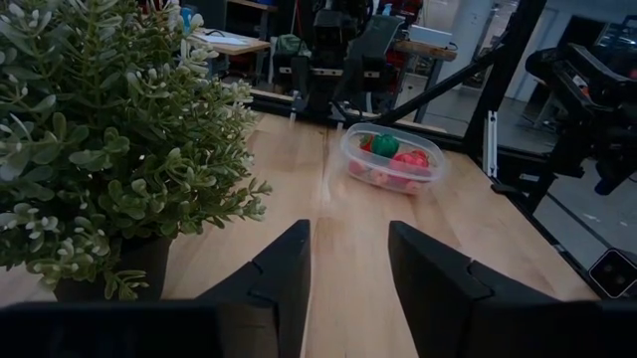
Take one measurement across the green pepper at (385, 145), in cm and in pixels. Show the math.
Real size ≈ 4.5 cm
Endpoints: (372, 141), (397, 149)
Size in the image = √((397 - 372)² + (149 - 141)²) = 26 px
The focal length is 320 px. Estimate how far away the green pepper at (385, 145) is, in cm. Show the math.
Depth = focal length × real size / size in the image = 320 × 4.5 / 26 = 55.4 cm
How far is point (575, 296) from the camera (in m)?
0.368
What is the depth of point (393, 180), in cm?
49.7
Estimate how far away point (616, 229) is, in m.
2.571
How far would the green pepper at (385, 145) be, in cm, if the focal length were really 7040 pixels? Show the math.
Depth = focal length × real size / size in the image = 7040 × 4.5 / 26 = 1218.5 cm
